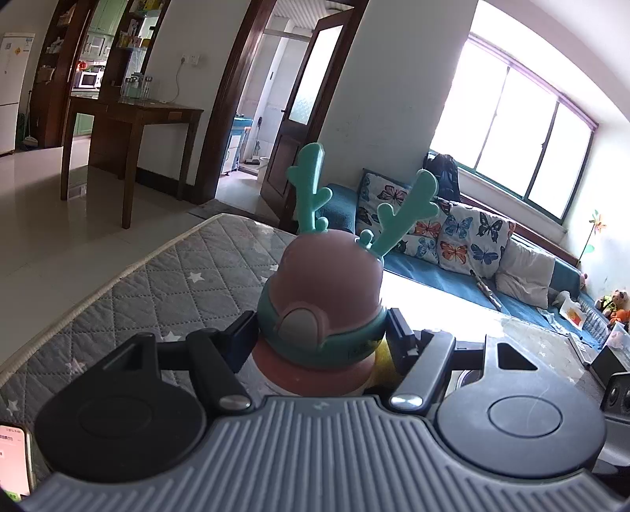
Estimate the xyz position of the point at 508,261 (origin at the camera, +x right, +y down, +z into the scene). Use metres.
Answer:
(1.399, 0.111, 1.887)

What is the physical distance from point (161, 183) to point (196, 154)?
1.440 feet

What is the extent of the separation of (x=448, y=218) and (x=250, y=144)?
3.31m

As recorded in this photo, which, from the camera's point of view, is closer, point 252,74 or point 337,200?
point 337,200

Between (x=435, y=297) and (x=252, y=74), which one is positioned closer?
(x=435, y=297)

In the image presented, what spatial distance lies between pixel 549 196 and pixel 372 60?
245.6 centimetres

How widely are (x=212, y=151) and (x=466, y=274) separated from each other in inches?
84.59

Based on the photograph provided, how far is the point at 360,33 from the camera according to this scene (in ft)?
5.61

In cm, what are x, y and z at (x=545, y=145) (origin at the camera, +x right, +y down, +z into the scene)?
(241.2, -109.6, 235.4)

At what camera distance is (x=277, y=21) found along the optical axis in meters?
3.41

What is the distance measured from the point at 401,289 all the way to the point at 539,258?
2.03m

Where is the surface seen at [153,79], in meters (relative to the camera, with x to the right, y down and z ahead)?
(-1.470, -1.459, 1.946)

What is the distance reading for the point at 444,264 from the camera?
1820mm

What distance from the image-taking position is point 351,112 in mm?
1940

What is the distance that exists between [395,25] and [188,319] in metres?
2.27

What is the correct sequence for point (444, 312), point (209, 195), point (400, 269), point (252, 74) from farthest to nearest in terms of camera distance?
point (252, 74)
point (209, 195)
point (400, 269)
point (444, 312)

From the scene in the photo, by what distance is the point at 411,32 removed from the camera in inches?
64.98

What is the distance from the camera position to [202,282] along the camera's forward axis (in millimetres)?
376

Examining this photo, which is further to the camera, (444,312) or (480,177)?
(480,177)

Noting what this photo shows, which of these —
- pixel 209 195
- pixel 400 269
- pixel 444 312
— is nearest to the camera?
pixel 444 312

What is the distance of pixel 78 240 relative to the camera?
130.9cm

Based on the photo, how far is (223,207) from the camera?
8.018 feet

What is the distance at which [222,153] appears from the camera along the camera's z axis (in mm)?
2348
